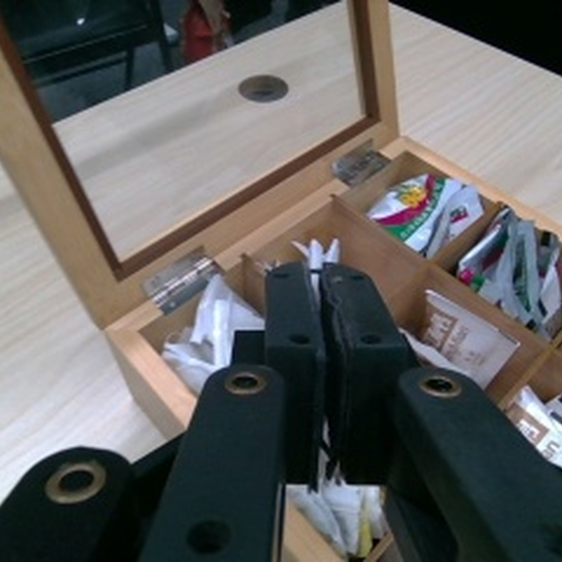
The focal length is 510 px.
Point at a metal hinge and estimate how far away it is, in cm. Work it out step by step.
Position in the image: (176, 284)
Opposite edges: (153, 299), (212, 260)
Size in pixels = √((212 − 153)² + (299 − 260)²) = 71 px
Real size ≈ 3.6 cm
Depth = focal length × real size / size in pixels = 510 × 3.6 / 71 = 25.9 cm
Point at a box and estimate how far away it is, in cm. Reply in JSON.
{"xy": [146, 225], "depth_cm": 24.7}
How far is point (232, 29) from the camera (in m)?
0.259
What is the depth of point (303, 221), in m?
0.290
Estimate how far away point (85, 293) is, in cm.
23.5
